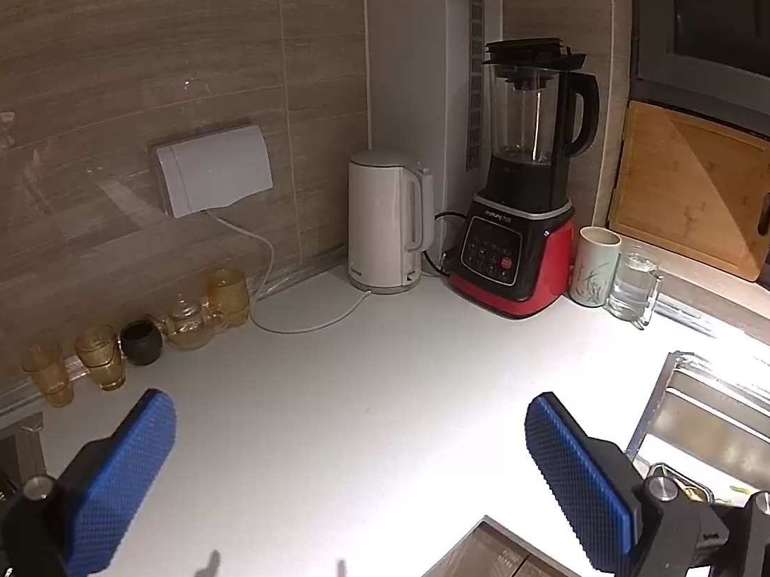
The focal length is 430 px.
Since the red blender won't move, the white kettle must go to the right in the image to meet it.
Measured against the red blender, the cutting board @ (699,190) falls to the right in the image.
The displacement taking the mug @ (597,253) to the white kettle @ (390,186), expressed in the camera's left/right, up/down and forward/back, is 38.1 cm to the left, 11.3 cm up and 3.7 cm forward.
